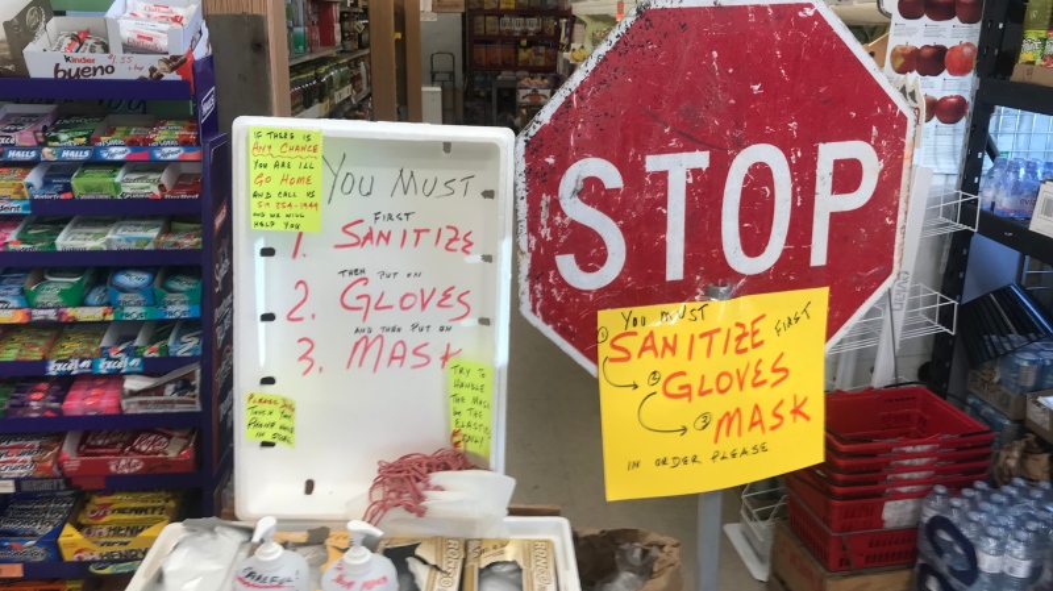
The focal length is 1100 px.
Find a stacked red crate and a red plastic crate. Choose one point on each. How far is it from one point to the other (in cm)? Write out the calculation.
Stacked red crate: at (881, 475), depth ≈ 219.9 cm
Red plastic crate: at (893, 485), depth ≈ 220.8 cm
Gap across the image ≈ 3.3 cm
Depth gap = 220.8 − 219.9 = 0.9 cm
Straight-line distance = √(gap across the image² + depth gap²) = √(3.3² + 0.9²) = 3.4 cm
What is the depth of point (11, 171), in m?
2.06
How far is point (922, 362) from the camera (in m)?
2.70
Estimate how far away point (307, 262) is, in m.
1.51
